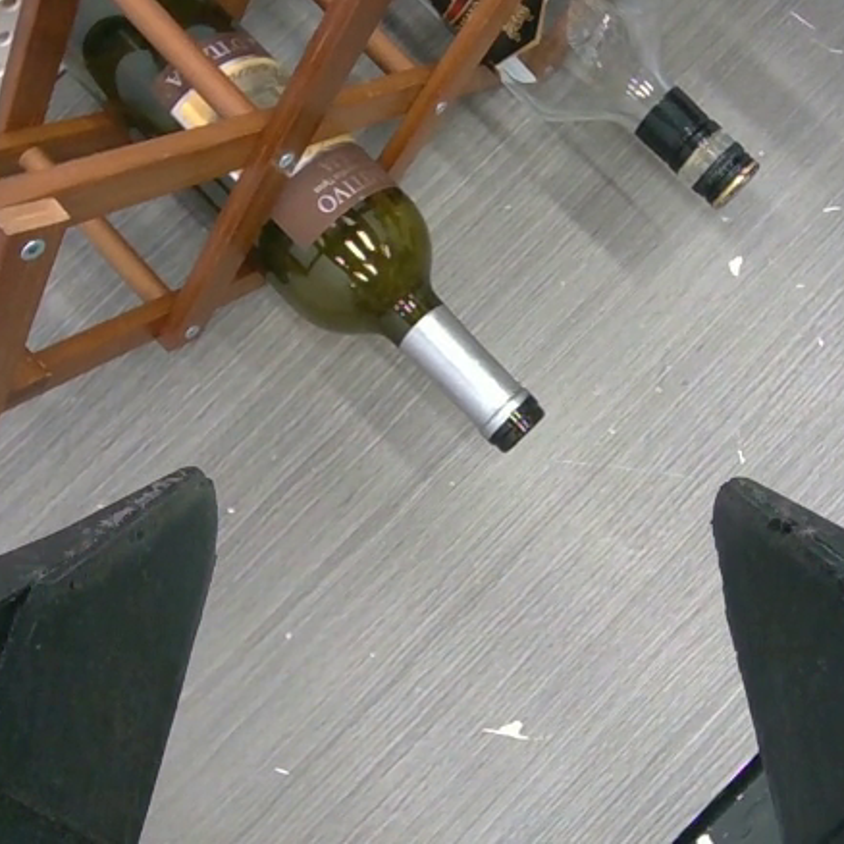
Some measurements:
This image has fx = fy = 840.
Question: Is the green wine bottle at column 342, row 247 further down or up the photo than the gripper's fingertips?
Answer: The green wine bottle at column 342, row 247 is further up in the photo.

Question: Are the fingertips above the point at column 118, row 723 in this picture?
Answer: Yes.

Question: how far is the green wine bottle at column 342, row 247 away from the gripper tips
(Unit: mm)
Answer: I'd put it at 225 mm.

